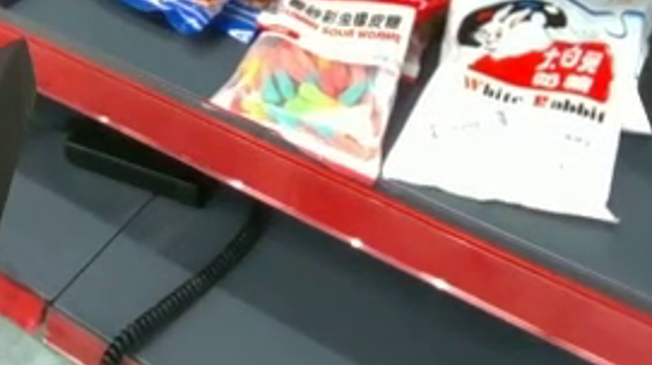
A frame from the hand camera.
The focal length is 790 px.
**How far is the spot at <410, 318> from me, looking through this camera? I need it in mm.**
921 mm.

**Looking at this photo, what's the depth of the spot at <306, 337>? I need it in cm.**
90.6 cm.

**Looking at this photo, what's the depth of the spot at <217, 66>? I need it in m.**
0.580 m.

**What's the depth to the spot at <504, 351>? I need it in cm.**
89.9 cm.

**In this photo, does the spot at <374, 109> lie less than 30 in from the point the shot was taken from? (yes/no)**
Yes.

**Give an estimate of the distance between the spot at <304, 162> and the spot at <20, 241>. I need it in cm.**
57.7 cm.

